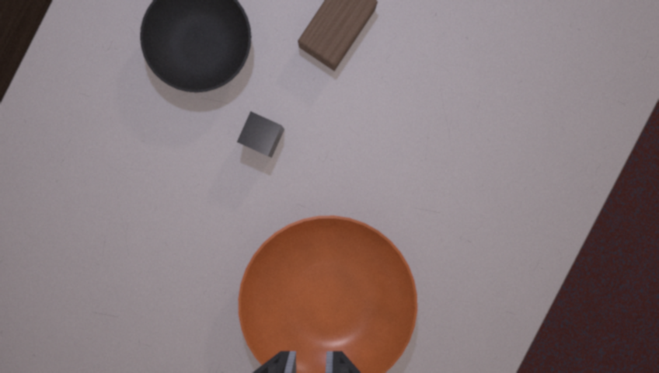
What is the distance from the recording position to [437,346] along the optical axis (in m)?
0.490

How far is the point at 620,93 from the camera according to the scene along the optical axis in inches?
19.23

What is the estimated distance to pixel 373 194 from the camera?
486 millimetres

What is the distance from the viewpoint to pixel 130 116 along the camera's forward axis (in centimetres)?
48.0

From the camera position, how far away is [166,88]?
0.480 metres

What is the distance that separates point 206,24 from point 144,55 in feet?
0.257

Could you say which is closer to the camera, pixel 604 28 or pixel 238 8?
pixel 238 8

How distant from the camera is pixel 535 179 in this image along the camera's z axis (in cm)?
48.8

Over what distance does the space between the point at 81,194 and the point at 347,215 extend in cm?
30.9

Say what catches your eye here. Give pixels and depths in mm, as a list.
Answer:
- block [335,29]: 456 mm
- cube [260,134]: 446 mm
- bowl [329,295]: 483 mm

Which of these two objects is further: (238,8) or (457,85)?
(457,85)

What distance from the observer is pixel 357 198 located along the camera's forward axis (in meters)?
0.486

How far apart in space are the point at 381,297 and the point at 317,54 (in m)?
0.283

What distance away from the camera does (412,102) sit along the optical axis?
0.485 metres

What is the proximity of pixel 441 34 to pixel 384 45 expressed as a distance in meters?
0.067

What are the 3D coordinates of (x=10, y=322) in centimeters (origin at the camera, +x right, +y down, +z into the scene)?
(-36.9, 15.7, 48.2)

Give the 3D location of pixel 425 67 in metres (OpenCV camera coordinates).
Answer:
(0.112, -0.138, 0.484)
